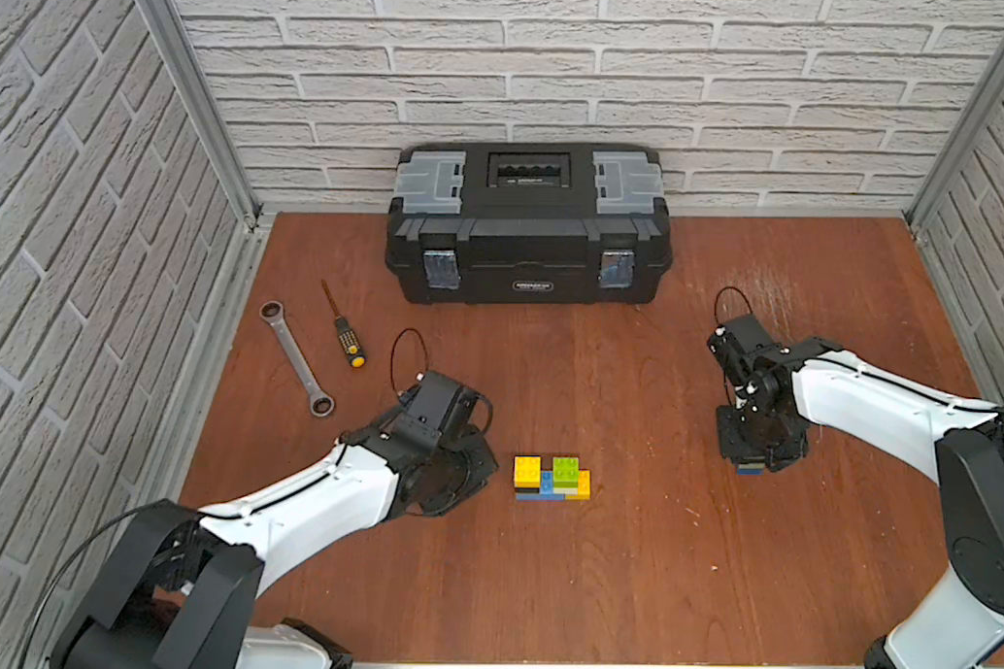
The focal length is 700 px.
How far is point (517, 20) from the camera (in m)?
1.001
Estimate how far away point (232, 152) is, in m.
1.160
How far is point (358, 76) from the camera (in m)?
1.070
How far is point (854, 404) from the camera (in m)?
0.608
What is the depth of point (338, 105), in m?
1.111
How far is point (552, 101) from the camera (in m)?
1.107
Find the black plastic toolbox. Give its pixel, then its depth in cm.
(469, 223), 97.0 cm
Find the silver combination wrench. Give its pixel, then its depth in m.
(319, 404), 0.986 m
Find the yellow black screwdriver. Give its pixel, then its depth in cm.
(349, 342), 102.5 cm
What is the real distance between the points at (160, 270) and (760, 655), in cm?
92.7
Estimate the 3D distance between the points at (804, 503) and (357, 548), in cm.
57.2
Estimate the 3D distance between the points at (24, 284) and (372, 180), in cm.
57.0
